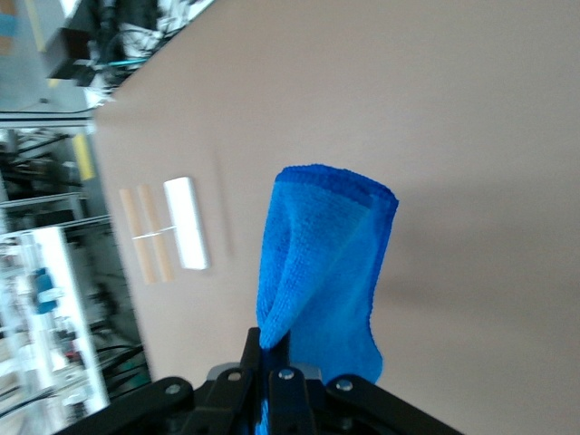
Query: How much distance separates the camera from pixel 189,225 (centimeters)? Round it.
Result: 89 cm.
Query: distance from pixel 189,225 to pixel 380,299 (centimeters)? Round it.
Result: 53 cm.
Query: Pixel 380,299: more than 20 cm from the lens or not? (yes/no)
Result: Yes.
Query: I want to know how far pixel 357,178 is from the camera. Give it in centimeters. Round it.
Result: 16 cm.
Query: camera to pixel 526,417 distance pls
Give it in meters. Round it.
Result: 0.44 m.
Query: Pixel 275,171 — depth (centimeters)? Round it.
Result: 66 cm.
